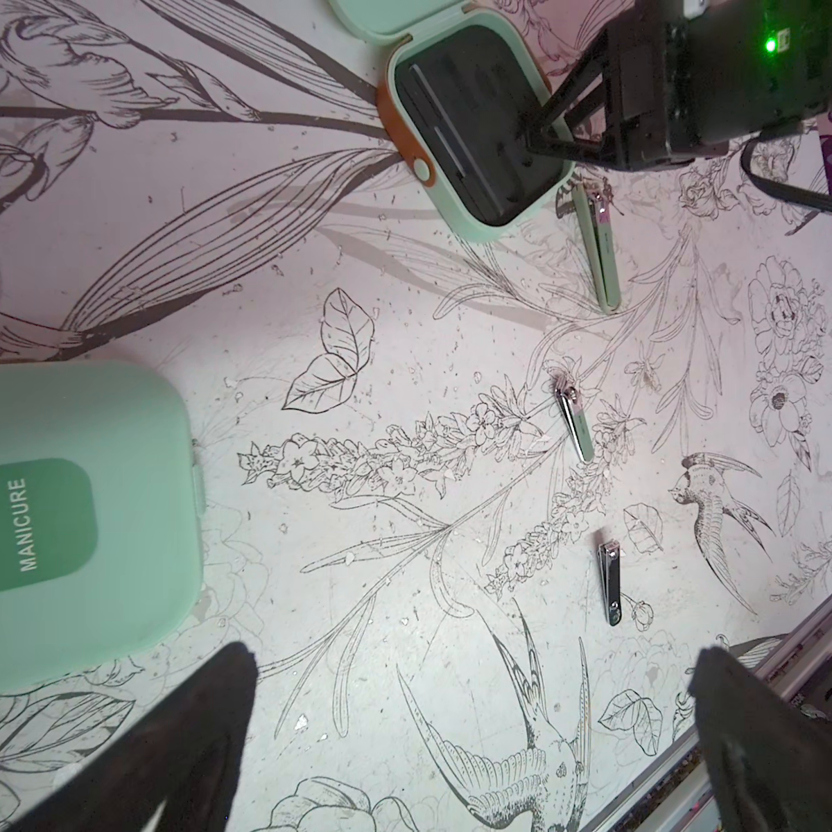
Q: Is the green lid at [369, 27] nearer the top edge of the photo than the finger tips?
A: Yes.
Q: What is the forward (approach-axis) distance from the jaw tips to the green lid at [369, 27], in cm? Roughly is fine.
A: 24 cm.
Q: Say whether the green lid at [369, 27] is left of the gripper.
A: Yes.
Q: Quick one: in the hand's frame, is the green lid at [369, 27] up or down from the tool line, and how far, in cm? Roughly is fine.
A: Up by 15 cm.
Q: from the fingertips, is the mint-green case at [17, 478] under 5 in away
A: No.
